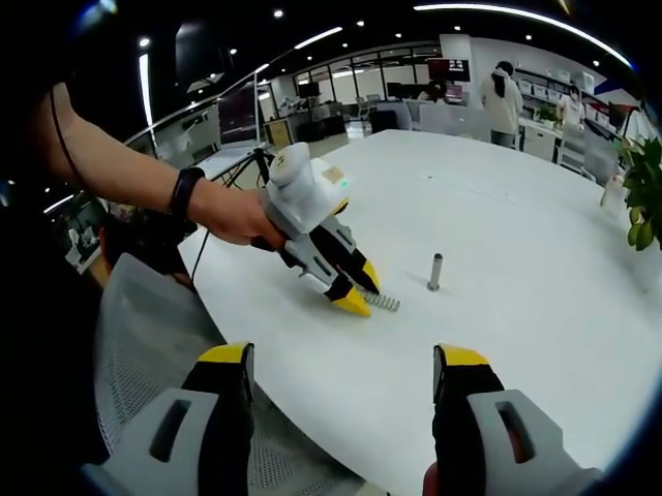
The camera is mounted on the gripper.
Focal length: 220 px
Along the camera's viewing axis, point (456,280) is 27.6 centimetres out.
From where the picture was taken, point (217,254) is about 43.8 centimetres away.
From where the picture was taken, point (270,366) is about 23.2 centimetres away.
